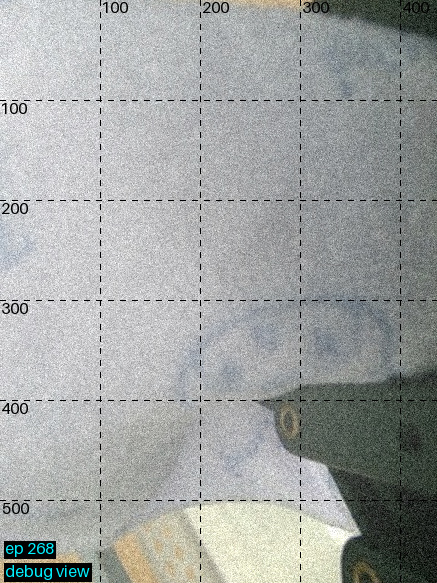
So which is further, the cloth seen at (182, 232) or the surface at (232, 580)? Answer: The surface at (232, 580).
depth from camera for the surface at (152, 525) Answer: 24.2 centimetres.
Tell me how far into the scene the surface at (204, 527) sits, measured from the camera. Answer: 26.7 centimetres.
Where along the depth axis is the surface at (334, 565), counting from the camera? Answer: 25.0 centimetres.
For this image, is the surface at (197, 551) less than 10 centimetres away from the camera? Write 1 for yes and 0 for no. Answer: 0
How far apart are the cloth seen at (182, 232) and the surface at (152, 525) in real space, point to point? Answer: 24.9 centimetres.
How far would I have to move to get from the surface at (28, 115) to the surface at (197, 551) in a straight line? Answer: 29.3 centimetres.
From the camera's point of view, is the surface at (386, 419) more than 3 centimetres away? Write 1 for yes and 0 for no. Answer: 1
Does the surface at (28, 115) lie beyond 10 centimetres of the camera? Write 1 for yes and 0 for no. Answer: 0
